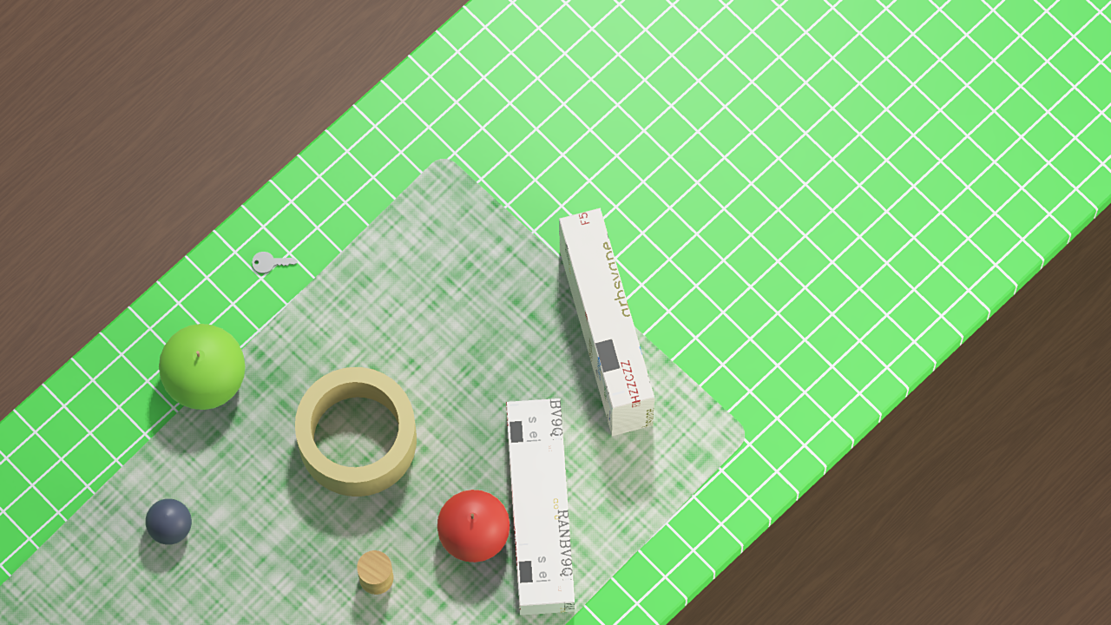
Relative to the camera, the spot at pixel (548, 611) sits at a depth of 3.78 m.
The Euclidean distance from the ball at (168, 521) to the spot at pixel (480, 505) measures 0.27 m.
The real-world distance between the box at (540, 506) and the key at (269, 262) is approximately 0.33 m.
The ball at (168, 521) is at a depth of 3.77 m.
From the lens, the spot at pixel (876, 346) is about 3.86 m away.
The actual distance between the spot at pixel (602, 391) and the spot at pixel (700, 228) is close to 0.19 m.
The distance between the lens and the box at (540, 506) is 3.78 m.
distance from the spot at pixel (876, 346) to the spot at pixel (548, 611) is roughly 0.37 m
